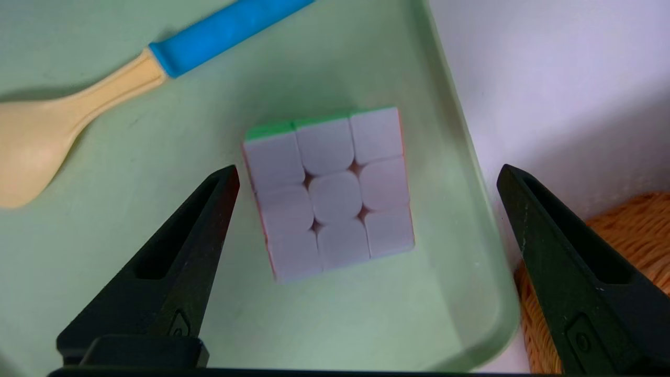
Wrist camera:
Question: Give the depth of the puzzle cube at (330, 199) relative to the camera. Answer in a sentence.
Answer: The z-distance from the camera to the puzzle cube at (330, 199) is 12.0 centimetres.

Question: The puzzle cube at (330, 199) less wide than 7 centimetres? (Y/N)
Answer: Y.

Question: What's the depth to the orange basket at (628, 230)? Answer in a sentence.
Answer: The depth of the orange basket at (628, 230) is 20.4 centimetres.

